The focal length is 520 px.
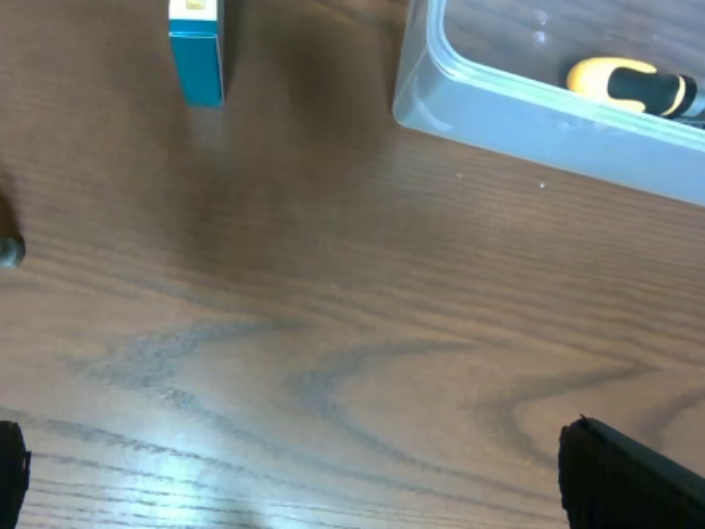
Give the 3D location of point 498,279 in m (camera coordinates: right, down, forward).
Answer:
(0.086, 0.009, 0.317)

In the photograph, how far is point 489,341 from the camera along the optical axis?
313 millimetres

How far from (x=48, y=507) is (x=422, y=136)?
0.290 meters

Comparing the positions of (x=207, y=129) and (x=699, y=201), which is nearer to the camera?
(x=207, y=129)

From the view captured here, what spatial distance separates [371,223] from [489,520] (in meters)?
0.183

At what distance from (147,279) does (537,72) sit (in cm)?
26.7

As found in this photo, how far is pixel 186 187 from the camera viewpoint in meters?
0.281

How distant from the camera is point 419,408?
30.0cm

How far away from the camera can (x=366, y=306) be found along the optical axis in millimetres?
298

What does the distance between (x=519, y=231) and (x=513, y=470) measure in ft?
0.461

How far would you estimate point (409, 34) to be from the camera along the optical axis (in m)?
0.293

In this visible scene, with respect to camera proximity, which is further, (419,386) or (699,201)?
(699,201)

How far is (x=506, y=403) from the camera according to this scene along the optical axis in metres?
0.312

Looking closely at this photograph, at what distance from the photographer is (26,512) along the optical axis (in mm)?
250

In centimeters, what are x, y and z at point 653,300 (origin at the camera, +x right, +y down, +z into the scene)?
(18.7, 2.2, 33.9)

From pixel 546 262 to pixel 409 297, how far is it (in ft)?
0.294

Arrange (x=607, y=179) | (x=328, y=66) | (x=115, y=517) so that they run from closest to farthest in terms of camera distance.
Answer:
1. (x=115, y=517)
2. (x=328, y=66)
3. (x=607, y=179)

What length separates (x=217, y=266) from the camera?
28.1 cm

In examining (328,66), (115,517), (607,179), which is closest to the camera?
(115,517)

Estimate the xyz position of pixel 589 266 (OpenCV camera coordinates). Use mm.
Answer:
(145, 1, 331)

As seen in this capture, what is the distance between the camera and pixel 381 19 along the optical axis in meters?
0.315

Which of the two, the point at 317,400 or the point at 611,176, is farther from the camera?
the point at 611,176

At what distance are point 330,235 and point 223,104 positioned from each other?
0.316 feet
